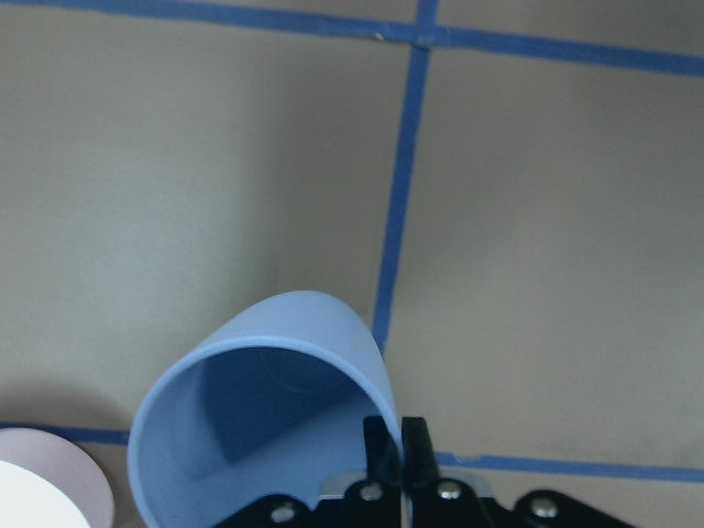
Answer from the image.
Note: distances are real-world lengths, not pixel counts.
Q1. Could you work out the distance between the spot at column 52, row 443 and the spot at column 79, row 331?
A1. 6.2 cm

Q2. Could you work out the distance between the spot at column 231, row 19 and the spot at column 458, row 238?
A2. 15.8 cm

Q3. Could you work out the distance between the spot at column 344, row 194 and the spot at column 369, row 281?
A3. 4.9 cm

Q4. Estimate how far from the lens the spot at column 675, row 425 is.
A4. 30.4 cm

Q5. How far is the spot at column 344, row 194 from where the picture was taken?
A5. 26.8 cm

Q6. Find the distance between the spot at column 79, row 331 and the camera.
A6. 28.3 cm

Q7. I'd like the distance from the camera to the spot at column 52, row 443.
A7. 27.6 cm

